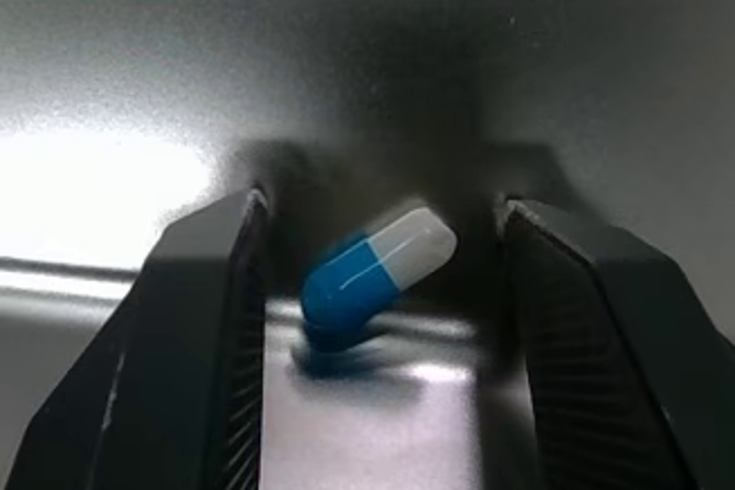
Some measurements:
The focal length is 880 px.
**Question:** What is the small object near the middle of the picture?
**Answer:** It is a two-tone capsule, like a pill, with one blue half and one white half.

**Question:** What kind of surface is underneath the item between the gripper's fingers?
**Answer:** A shiny, grey metallic-looking surface

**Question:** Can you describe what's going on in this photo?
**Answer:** Two dark gripper fingers reach in from the bottom left and bottom right, with a blue and white capsule between them. The surface behind is grey and shiny, with a bright glare on the left and reflections below the capsule.

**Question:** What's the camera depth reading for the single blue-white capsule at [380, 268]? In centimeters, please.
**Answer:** The distance between the lens and the single blue-white capsule at [380, 268] is 10.5 cm.

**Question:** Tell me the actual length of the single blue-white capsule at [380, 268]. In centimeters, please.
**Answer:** Measured end to end, the single blue-white capsule at [380, 268] is approximately 2.0 cm.

